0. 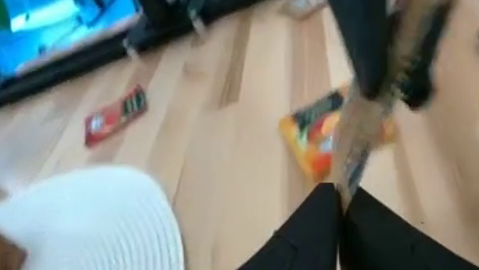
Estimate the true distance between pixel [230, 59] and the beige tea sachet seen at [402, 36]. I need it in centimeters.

37.1

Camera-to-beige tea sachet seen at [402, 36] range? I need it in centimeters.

10.4

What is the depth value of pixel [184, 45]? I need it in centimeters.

56.1

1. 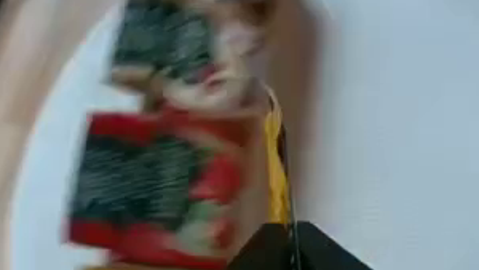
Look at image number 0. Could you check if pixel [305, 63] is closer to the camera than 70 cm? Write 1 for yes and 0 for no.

1

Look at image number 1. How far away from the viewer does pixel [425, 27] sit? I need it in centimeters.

27.5

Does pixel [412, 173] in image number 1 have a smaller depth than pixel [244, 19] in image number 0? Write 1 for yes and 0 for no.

1

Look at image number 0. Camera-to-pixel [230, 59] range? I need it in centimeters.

46.7

